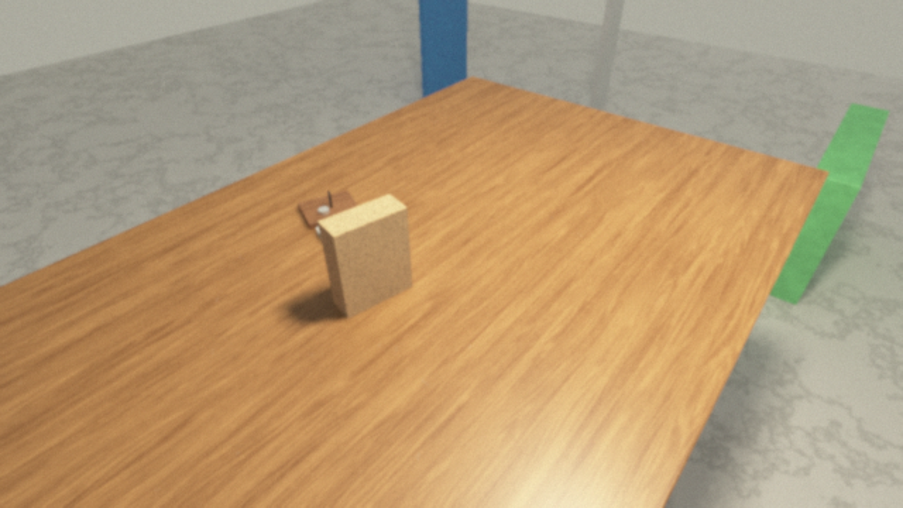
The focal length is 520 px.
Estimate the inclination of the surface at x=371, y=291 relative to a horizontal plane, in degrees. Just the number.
90
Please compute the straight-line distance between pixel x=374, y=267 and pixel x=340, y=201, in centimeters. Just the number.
27
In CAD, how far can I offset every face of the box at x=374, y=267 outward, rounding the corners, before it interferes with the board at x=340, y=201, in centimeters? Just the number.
17
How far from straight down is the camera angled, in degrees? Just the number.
52
